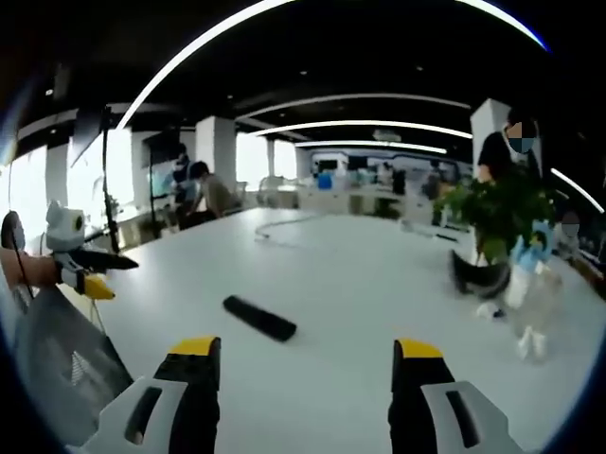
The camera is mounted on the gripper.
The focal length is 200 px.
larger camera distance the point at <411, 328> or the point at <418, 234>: the point at <418, 234>
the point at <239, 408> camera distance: 16 centimetres
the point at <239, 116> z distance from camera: 341 centimetres
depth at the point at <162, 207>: 186 centimetres
